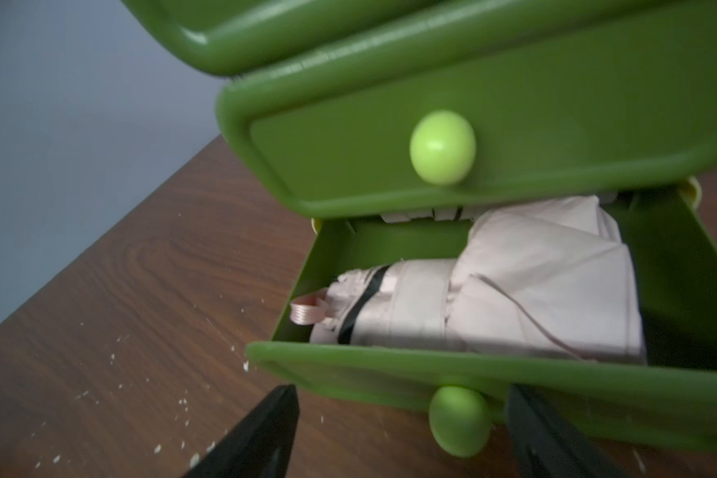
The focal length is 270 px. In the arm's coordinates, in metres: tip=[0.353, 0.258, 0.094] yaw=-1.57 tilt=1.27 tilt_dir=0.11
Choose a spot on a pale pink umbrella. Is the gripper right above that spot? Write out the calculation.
Pale pink umbrella: pixel (516, 297)
Where the gripper would land: (429, 447)
Offset right in the picture ≈ 0.052 m
Offset up in the picture ≈ 0.030 m
Picture right, in the arm's axes = (cos(yaw), sin(yaw)) = (cos(-1.57), sin(-1.57)) = (0.001, -1.000)
Picture up, in the arm's axes = (-sin(yaw), cos(yaw)) = (1.000, 0.001)
Move = offset right × picture right + offset up × picture up = 0.052 × (0.001, -1.000) + 0.030 × (1.000, 0.001) = (0.030, -0.052) m
Target = tip + move = (0.353, 0.258) + (0.030, -0.052) = (0.383, 0.206) m
Distance to move = √(0.030² + (-0.052)²) = 0.060 m
Lined up (within 0.02 m)? 0.060 ≥ 0.02, so no
